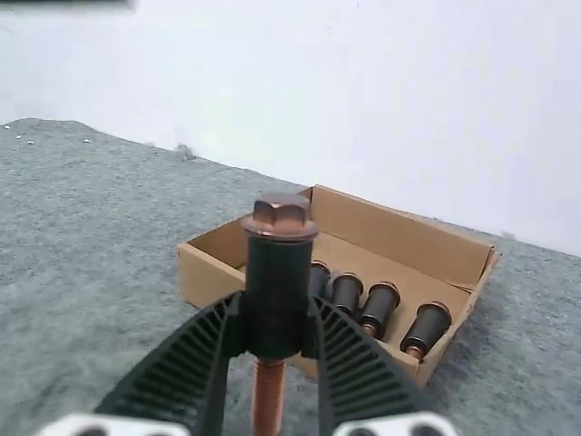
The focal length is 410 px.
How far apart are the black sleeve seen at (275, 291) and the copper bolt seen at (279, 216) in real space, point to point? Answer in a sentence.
It comes to 2.1cm.
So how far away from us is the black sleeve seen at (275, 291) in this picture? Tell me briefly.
Looks like 11.0cm.
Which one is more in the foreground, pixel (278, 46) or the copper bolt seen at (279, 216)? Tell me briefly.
the copper bolt seen at (279, 216)
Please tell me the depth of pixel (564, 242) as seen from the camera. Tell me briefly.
Roughly 38.5cm.
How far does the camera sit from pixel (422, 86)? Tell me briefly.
Maybe 39.2cm.
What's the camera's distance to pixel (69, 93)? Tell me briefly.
Roughly 61.9cm.
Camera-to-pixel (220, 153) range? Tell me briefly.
Roughly 52.9cm.
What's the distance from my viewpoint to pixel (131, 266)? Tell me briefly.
Maybe 29.8cm.
